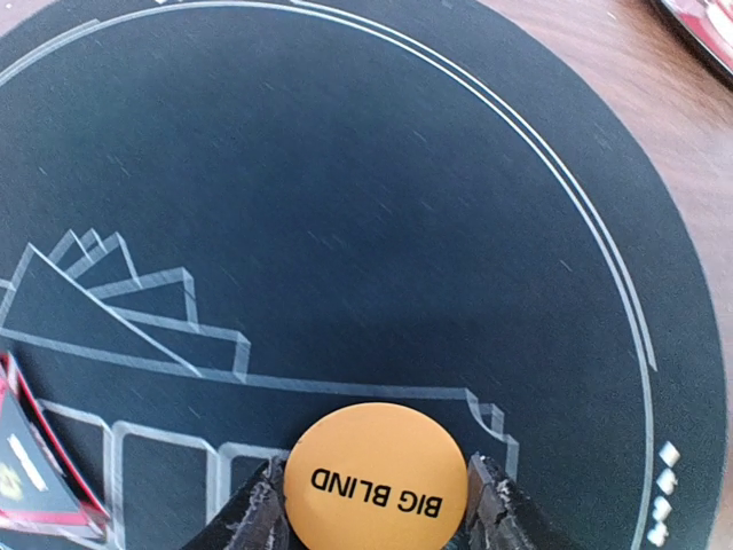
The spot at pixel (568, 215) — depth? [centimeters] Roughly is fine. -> 12 cm
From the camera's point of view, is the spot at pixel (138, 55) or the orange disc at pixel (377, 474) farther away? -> the spot at pixel (138, 55)
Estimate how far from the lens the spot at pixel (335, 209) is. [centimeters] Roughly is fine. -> 11 cm
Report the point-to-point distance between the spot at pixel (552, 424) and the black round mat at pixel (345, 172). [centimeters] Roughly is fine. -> 10 cm
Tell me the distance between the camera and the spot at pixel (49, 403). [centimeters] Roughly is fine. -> 9 cm
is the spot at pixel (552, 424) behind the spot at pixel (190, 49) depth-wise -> no
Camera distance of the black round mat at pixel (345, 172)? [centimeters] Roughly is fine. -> 12 cm
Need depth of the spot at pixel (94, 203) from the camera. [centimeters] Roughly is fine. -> 11 cm
